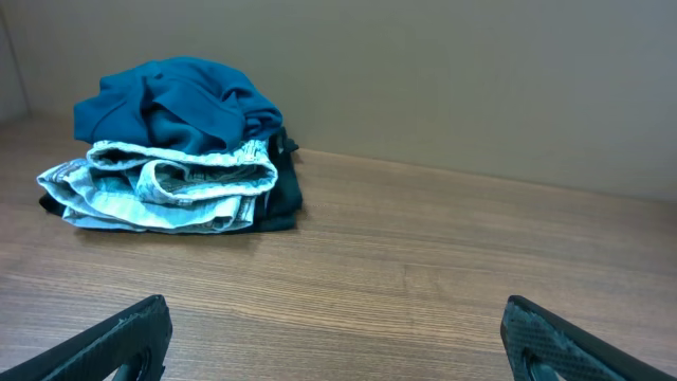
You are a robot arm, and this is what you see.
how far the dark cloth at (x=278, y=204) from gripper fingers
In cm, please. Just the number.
32.8
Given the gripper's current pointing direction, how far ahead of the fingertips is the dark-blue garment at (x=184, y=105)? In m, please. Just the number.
0.337
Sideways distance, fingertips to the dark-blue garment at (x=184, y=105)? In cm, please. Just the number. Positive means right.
-18.3
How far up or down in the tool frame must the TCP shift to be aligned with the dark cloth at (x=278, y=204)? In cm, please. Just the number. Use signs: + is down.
12.5
